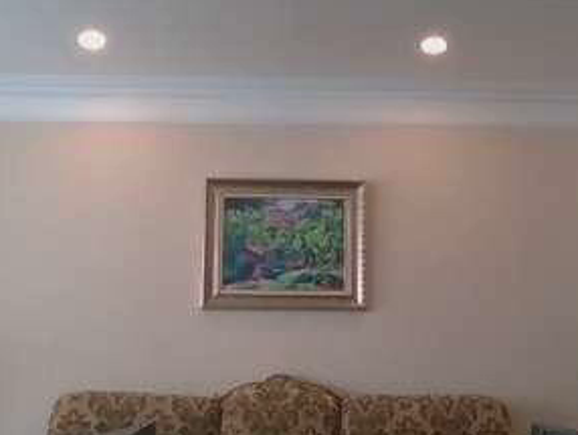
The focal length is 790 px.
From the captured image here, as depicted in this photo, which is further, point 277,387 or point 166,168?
point 166,168

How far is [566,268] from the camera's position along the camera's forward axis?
386.5 centimetres

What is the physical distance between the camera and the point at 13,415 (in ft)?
12.022

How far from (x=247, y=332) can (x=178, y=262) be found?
18.85 inches

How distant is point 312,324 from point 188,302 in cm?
60.1

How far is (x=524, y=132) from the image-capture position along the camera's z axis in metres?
4.020

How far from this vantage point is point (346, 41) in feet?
11.803

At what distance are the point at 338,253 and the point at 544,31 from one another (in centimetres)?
138.0

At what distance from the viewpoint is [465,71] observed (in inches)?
153.82

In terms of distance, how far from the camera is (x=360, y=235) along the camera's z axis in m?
3.851

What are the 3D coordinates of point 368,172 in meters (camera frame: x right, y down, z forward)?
(0.398, -0.217, 3.956)

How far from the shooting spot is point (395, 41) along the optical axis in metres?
3.590

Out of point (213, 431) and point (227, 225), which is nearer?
point (213, 431)

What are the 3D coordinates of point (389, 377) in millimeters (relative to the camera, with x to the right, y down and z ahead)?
(477, 767, 3735)

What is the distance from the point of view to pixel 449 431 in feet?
11.056

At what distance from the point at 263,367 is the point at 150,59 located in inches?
61.20

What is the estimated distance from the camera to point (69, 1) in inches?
127.73

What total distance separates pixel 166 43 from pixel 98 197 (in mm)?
829

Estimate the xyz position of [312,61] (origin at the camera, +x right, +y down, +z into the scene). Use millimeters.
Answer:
(111, -737, 3804)

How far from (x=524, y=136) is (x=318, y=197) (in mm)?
1103
